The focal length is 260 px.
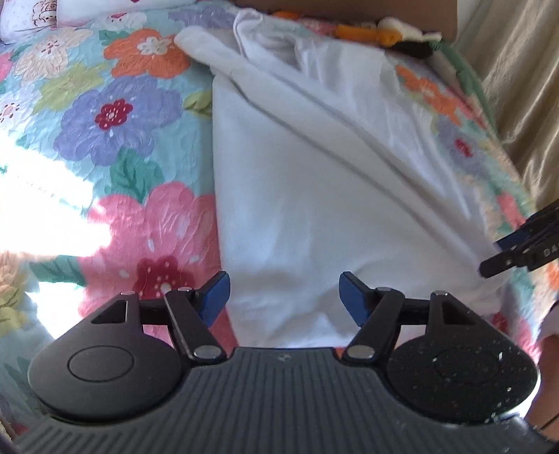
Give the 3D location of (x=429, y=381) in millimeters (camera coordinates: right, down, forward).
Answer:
(35, 39, 45)

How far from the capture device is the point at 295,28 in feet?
1.436

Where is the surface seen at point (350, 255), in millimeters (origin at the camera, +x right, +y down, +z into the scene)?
(52, 30, 193)

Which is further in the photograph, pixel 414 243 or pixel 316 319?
pixel 414 243

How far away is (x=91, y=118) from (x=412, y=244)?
0.359m

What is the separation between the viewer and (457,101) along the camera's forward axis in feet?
1.721

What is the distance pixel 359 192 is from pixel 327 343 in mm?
130

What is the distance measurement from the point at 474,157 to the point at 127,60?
64.1cm

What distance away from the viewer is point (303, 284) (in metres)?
0.173

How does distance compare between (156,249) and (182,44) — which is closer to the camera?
(156,249)

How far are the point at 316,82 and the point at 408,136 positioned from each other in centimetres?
15.0

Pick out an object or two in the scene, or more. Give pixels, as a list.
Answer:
- pillow (31, 13)
- beige curtain (516, 87)

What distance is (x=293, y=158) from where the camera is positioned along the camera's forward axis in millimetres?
234

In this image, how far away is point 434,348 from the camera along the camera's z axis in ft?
0.184

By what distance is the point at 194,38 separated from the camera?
0.279 metres

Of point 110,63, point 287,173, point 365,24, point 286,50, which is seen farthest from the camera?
point 365,24

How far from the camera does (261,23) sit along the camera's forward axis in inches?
16.71

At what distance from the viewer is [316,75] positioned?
0.323 meters
